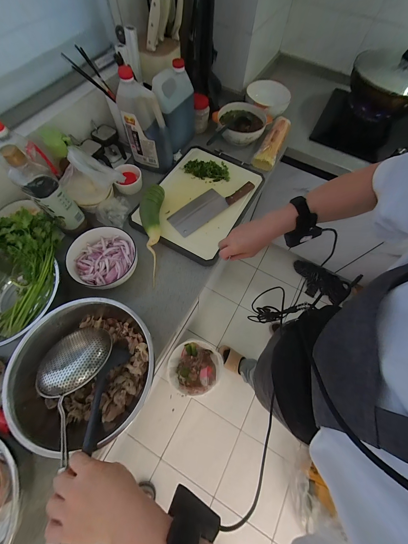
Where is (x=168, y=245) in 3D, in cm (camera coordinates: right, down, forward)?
(-10.6, -7.9, 61.8)

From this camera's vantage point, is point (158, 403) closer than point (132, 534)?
No

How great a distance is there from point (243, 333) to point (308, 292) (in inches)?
20.32

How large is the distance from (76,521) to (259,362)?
625mm

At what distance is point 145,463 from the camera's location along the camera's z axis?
1.000m

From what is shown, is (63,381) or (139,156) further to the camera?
(139,156)

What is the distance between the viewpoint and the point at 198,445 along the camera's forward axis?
3.474 ft

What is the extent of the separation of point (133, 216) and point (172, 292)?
26.8 cm

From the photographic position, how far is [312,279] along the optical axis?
137.1 centimetres

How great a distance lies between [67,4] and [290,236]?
2.624ft

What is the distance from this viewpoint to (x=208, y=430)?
3.564 feet

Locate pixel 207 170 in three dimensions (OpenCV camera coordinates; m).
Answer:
(0.011, -0.340, 0.692)

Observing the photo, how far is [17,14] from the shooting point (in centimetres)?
48.3

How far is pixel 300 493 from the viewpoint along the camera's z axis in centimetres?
92.1

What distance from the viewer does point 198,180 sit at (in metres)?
0.698

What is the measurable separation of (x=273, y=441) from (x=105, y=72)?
5.390ft

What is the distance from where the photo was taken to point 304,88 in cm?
87.2

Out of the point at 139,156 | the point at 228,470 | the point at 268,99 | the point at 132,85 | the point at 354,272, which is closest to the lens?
the point at 132,85

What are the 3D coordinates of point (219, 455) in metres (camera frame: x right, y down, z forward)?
(0.079, 0.927, 1.042)

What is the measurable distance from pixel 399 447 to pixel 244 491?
3.990 feet

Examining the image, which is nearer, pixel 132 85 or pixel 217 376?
pixel 132 85

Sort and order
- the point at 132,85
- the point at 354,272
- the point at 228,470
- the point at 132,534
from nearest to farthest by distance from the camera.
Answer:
the point at 132,534 → the point at 132,85 → the point at 228,470 → the point at 354,272

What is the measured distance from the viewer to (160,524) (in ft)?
0.793
